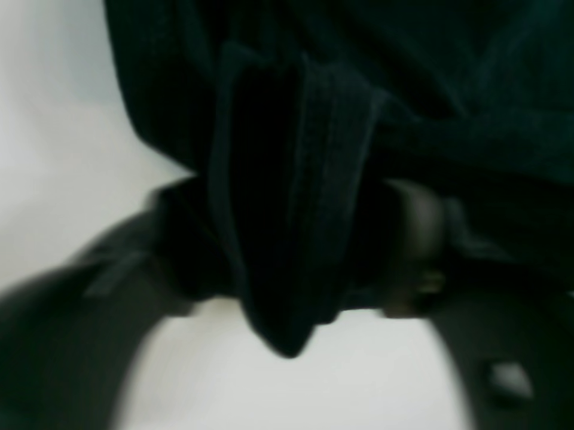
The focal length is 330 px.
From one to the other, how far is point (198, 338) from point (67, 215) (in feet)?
0.207

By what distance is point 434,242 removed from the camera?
7.6 cm

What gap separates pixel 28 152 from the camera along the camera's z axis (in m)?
0.110

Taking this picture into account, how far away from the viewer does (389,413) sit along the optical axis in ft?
0.431

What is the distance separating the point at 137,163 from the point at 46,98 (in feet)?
0.116

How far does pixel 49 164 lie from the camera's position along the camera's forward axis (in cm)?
11.1

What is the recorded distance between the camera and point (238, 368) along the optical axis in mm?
124

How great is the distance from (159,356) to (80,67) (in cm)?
10.4

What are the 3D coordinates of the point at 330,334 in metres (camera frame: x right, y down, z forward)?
(0.017, 0.047, 0.127)

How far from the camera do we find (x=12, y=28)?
106mm

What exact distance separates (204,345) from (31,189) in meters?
0.081

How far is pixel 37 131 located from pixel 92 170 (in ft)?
0.069

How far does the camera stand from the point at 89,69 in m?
0.108

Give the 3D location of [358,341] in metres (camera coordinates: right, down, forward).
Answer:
(0.029, 0.050, 0.127)

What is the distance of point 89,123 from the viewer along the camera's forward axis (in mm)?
110

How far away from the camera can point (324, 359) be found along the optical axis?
127mm

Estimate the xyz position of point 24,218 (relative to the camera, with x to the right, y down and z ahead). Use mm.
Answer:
(-89, 1, 113)
